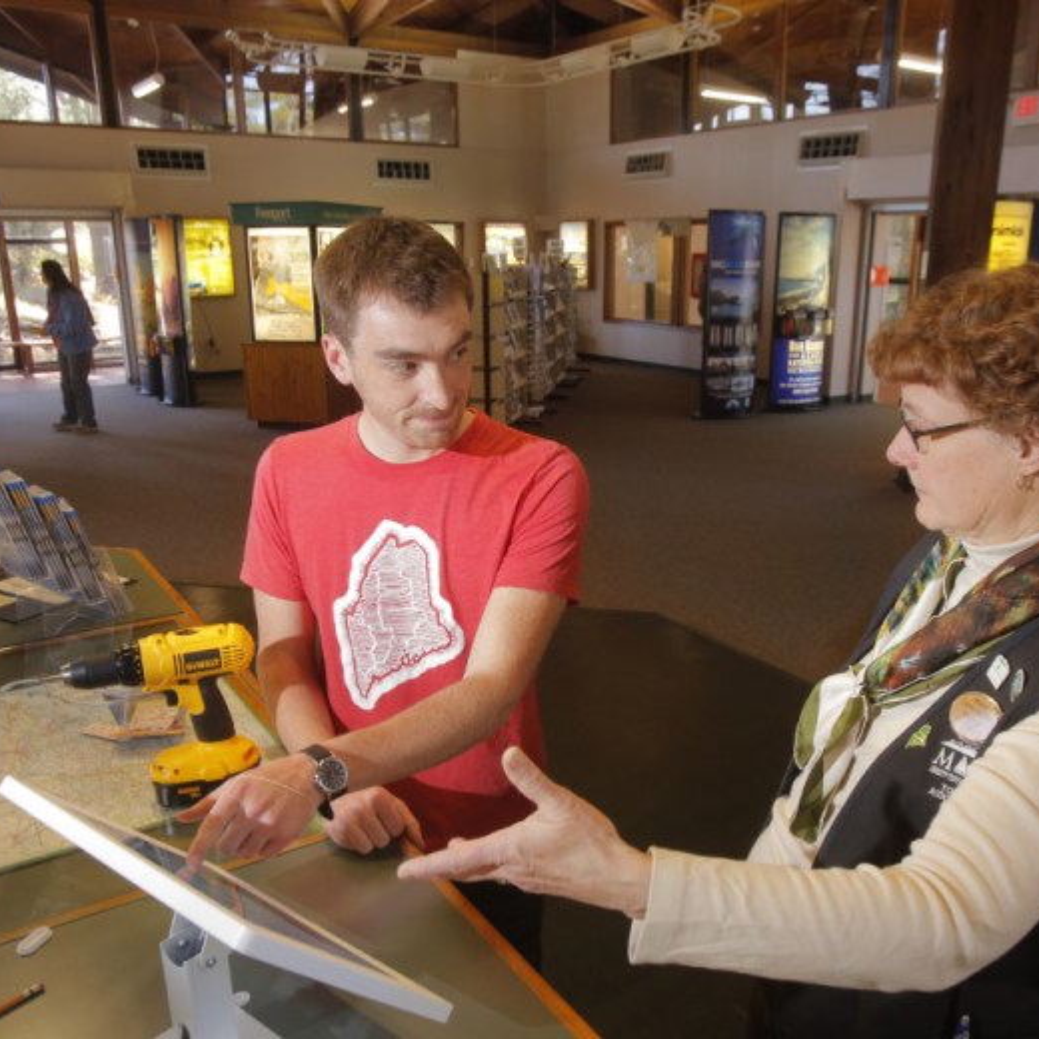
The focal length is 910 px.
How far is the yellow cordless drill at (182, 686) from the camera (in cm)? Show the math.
Opposite edges: (72, 688), (242, 624)
Physical span ≈ 28.2 cm
Apparent span = sqrt((242 - 72)^2 + (688 - 624)^2) = 182 px
Distance = focal length * physical span / apparent span = 910 * 28.2 / 182 = 141.0 cm
